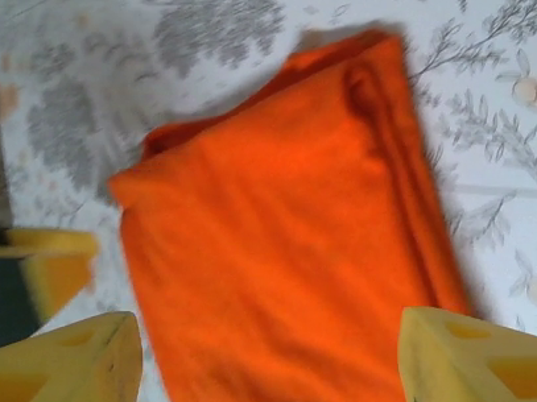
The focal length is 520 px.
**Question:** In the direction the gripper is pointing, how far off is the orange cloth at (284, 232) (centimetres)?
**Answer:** ~14.8 cm.

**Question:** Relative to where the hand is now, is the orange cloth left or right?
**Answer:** Right.

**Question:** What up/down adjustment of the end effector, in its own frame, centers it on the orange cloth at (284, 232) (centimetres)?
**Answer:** 8.4 cm down.

